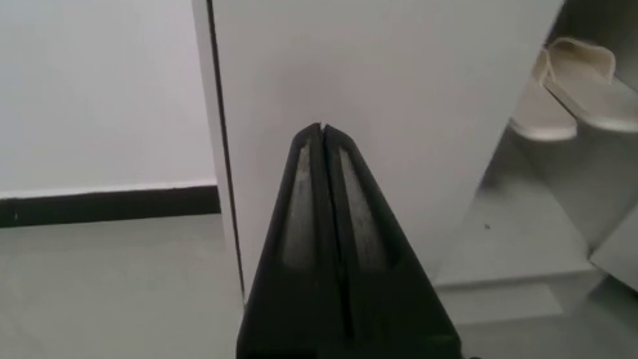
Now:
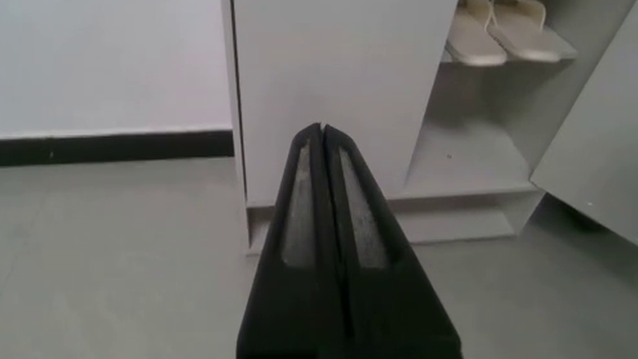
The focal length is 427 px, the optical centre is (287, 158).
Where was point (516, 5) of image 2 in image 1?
[575, 51]
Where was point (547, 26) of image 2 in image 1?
[616, 78]
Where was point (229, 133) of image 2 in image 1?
[222, 189]
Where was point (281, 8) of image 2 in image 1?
[280, 90]
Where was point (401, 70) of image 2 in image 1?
[444, 156]
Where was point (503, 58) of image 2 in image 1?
[573, 130]
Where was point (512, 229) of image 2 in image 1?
[562, 310]
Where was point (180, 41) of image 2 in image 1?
[160, 91]
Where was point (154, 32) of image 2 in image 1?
[128, 81]
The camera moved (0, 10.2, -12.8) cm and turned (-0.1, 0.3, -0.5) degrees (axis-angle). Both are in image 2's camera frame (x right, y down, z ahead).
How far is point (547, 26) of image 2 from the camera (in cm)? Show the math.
Match in image 1: (616, 78)
Lens distortion: small
With the camera's turn undone = (616, 78) rotated by (0.1, -0.3, 0.5) degrees = (613, 80)
Shift in x = 613 − 547 = 66 px
Pixels from centre = 613 − 287 = 326 px
Depth = (focal length × move right − pixels from centre × move ahead) ÷ shift = (427 × 0 − 326 × (-12.8)) ÷ 66 = (0 − (-4172.8)) ÷ 66 = 4172.8 ÷ 66 = 63.2 cm
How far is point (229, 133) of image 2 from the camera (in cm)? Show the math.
Match in image 1: (222, 189)
Lens distortion: small
With the camera's turn undone = (222, 189) rotated by (0.1, -0.3, 0.5) degrees = (219, 188)
Shift in y = 188 − 133 = 55 px
Pixels from centre = 188 − 158 = 30 px
Depth = (focal length × move down − pixels from centre × move ahead) ÷ shift = (427 × 10.2 − 30 × (-12.8)) ÷ 55 = (4355.4 − (-384)) ÷ 55 = 4739.4 ÷ 55 = 86.2 cm
